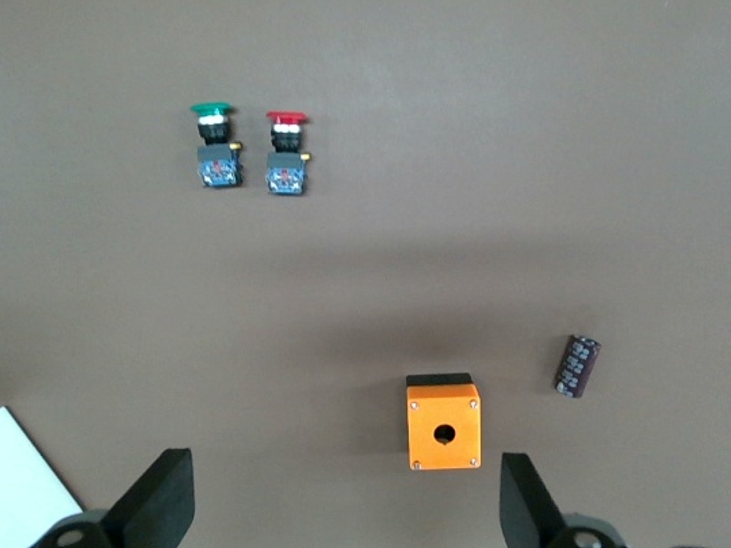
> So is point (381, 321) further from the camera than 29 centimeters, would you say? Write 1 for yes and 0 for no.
1
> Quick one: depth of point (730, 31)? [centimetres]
The camera sees point (730, 31) at a depth of 48.6 centimeters.
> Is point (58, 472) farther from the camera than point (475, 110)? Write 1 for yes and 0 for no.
1
